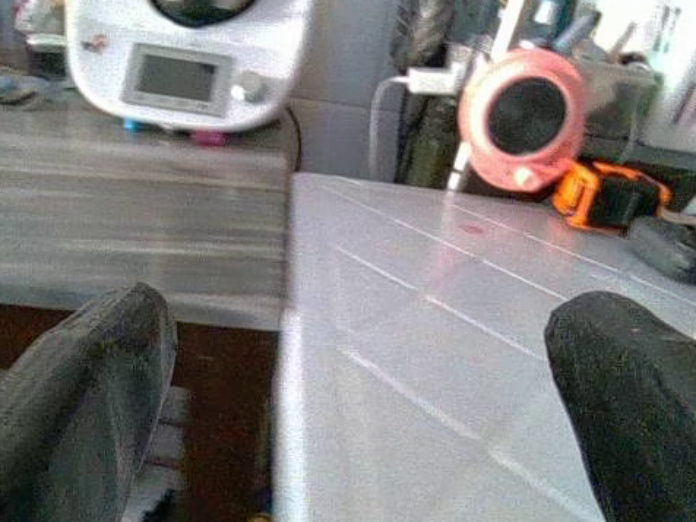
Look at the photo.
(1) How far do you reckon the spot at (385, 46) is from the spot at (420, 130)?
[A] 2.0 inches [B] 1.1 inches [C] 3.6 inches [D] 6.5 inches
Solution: [D] 6.5 inches
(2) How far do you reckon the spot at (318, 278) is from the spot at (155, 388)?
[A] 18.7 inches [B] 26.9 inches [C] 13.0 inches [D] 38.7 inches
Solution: [C] 13.0 inches
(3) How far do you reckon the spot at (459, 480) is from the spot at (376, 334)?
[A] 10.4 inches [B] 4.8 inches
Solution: [B] 4.8 inches
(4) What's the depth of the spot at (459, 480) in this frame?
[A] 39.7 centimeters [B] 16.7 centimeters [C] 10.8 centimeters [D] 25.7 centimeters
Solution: [D] 25.7 centimeters
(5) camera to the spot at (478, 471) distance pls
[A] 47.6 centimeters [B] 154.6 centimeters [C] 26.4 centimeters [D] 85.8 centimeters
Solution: [C] 26.4 centimeters
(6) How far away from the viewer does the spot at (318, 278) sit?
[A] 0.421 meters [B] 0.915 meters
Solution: [A] 0.421 meters
